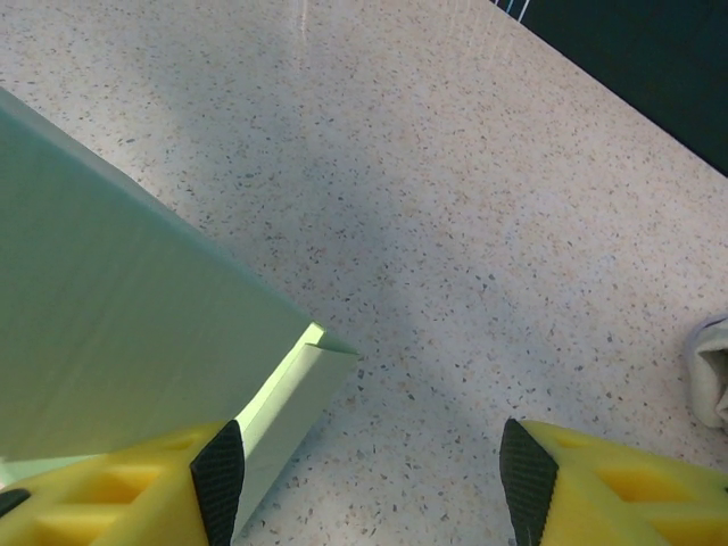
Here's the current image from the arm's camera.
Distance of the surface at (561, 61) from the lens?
435 millimetres, roughly.
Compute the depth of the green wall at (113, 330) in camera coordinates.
About 68 millimetres from the camera.
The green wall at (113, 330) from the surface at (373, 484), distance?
The distance is about 166 millimetres.
